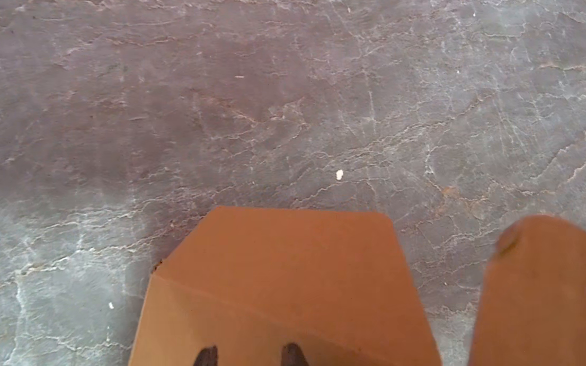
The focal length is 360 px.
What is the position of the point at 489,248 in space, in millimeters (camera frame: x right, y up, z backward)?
(155, -48, -313)

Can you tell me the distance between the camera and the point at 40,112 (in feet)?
0.65

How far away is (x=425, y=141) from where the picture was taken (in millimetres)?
305

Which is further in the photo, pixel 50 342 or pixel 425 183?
pixel 425 183

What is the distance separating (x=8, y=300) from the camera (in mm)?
181

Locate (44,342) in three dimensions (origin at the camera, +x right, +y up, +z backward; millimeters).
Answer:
(-136, -82, -185)

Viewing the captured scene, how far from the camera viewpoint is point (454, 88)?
32.6 cm

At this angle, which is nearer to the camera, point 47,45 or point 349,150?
point 47,45

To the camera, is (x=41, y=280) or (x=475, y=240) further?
(x=475, y=240)

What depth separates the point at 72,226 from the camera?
0.20m

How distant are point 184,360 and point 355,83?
0.23 m

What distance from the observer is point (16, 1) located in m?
0.20

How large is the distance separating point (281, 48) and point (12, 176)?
0.19m

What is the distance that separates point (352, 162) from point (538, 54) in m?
0.24

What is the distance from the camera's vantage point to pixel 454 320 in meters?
0.29

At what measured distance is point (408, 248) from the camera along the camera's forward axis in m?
0.28

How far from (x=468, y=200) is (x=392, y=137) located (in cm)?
8.1
